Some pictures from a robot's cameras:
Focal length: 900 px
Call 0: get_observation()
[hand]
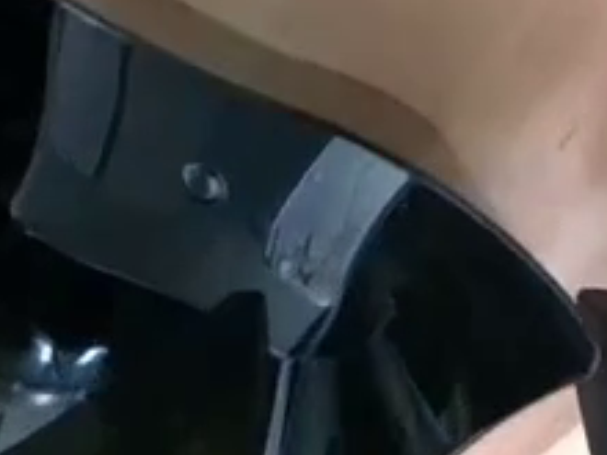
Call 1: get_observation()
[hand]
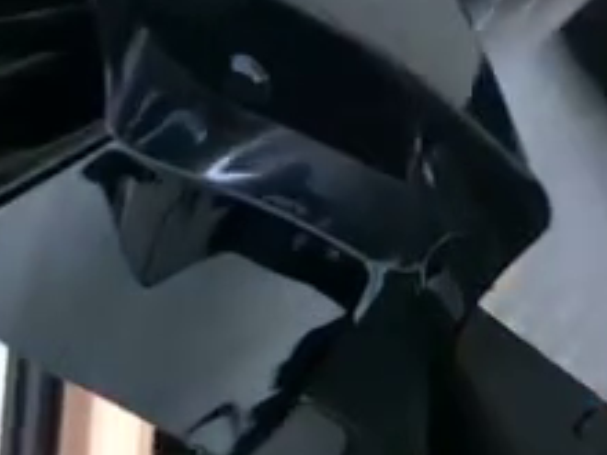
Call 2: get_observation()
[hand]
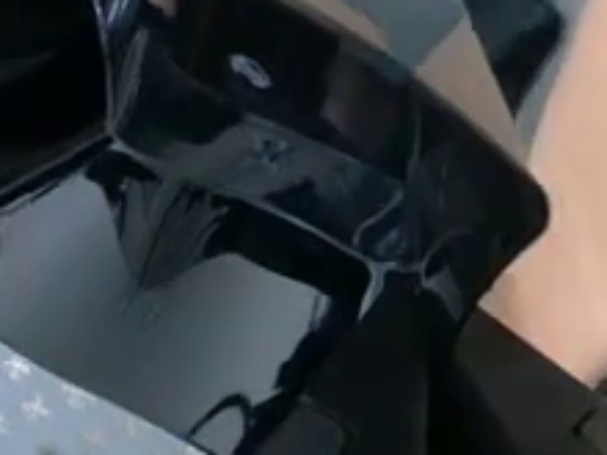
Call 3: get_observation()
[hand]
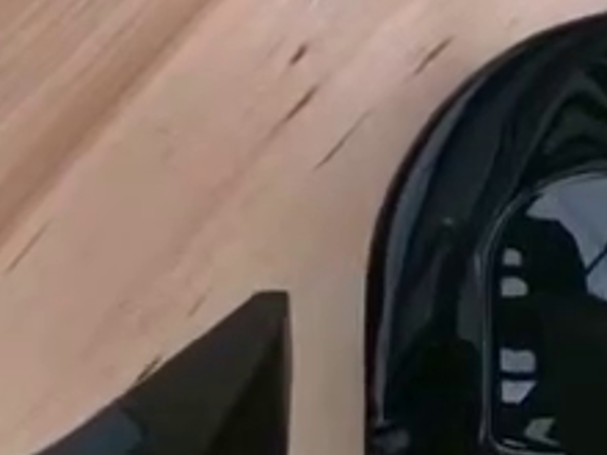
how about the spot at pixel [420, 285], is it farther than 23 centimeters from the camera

no

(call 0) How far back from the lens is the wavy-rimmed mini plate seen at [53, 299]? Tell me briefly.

The depth is 14.6 centimeters.

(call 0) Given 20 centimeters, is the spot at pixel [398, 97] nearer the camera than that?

yes

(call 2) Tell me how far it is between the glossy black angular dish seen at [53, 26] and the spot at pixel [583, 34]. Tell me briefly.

Looks like 21.7 centimeters.

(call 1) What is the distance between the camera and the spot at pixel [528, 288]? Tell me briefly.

It's about 23.3 centimeters away.

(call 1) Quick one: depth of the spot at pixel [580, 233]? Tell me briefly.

About 22.9 centimeters from the camera.

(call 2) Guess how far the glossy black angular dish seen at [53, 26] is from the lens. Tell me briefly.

Its depth is about 12.6 centimeters.

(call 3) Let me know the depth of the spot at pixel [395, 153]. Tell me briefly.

The spot at pixel [395, 153] sits about 12.6 centimeters away.

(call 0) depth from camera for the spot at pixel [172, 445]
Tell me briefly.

The camera is 6.9 centimeters from the spot at pixel [172, 445].

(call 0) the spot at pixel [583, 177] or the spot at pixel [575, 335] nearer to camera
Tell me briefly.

It looks like the spot at pixel [575, 335] is nearer.

